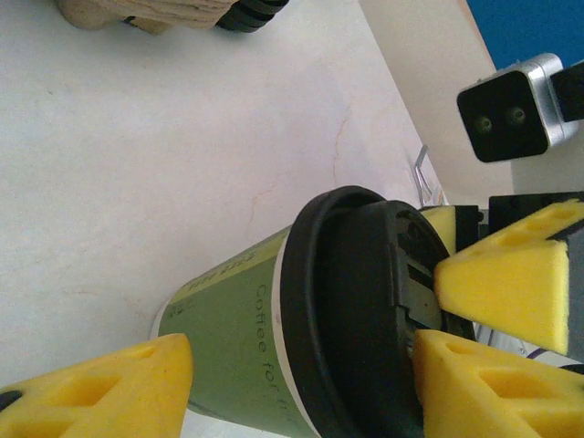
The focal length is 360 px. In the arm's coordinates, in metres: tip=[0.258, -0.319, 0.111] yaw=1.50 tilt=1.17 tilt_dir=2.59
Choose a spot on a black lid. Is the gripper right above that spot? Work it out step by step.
Black lid: at (365, 300)
Going straight down, the gripper lands at: (298, 351)
Gap right in the picture ≈ 0.006 m
Gap up in the picture ≈ 0.010 m
Picture right, in the arm's axes = (cos(yaw), sin(yaw)) = (cos(1.50), sin(1.50)) = (0.071, 0.997)
Picture up, in the arm's axes = (-sin(yaw), cos(yaw)) = (-0.997, 0.071)
Move = gap right · picture right + gap up · picture up = 0.006 · (0.071, 0.997) + 0.010 · (-0.997, 0.071) = (-0.010, 0.007) m
Goal = tip + move = (0.258, -0.319) + (-0.010, 0.007) = (0.248, -0.312) m
Distance to move = √((-0.010)² + 0.007²) = 0.012 m
Lined up (within 0.02 m)? 0.012 < 0.02, so yes
